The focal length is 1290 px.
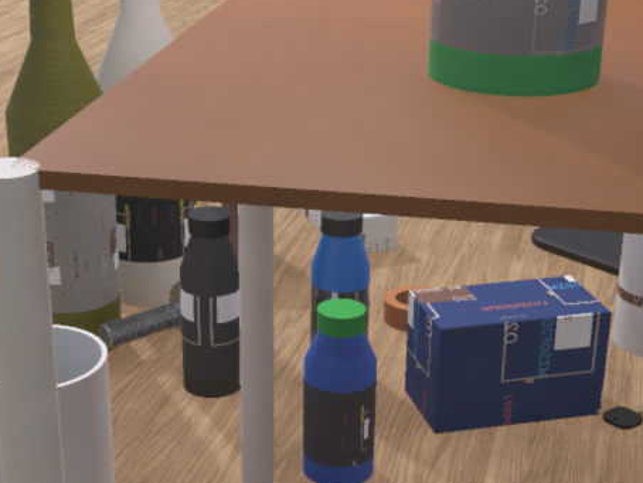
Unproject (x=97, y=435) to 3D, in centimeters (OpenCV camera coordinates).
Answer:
(-13.2, 11.4, 75.3)

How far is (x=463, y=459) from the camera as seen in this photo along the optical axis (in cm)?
85.0

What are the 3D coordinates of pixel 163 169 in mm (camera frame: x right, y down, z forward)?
(-48, -22, 393)

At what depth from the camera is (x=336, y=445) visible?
0.804m

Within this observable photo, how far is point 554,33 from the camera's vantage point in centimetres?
46.8

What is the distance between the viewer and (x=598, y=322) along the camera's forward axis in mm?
881

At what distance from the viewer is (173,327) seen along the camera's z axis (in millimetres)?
996

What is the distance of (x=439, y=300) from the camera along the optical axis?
893mm

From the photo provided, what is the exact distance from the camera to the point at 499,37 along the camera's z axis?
468mm

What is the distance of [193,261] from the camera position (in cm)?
89.2

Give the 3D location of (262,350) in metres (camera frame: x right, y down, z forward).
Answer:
(-0.035, 0.065, 0.764)

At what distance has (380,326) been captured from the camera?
1.041 metres
